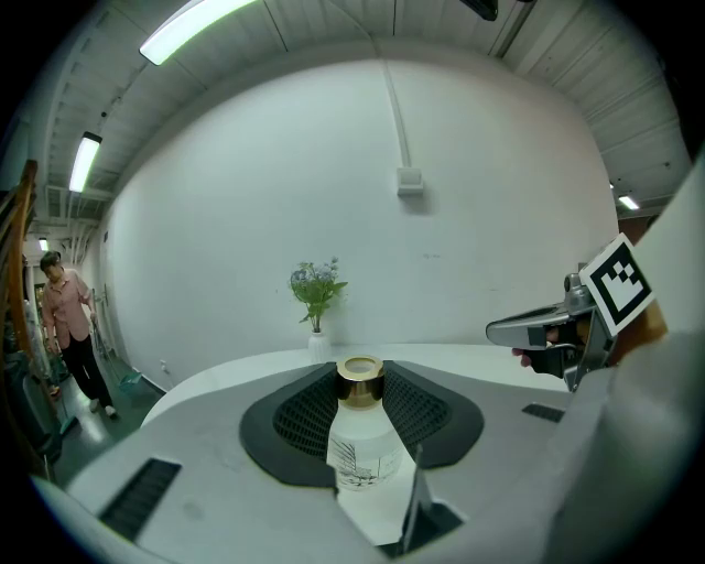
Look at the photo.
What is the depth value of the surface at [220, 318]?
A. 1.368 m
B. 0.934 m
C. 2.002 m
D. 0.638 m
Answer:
D. 0.638 m
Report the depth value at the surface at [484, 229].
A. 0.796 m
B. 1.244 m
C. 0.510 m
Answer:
C. 0.510 m
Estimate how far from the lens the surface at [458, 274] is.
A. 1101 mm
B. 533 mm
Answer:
B. 533 mm
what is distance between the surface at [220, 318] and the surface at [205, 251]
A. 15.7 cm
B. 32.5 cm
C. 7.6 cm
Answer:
B. 32.5 cm
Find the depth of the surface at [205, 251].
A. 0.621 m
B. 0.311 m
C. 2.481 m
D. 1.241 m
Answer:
A. 0.621 m
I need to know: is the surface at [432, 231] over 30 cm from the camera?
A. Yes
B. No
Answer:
A. Yes
